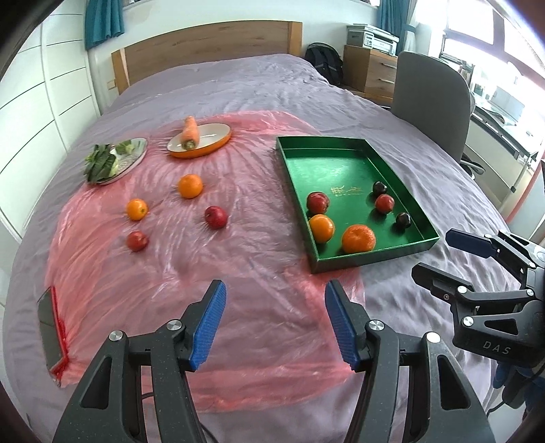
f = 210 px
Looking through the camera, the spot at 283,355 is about 19 centimeters away.
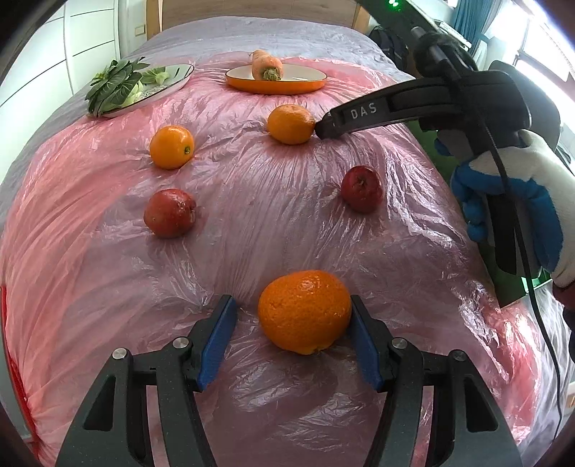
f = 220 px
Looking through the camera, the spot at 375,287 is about 11 centimeters away.
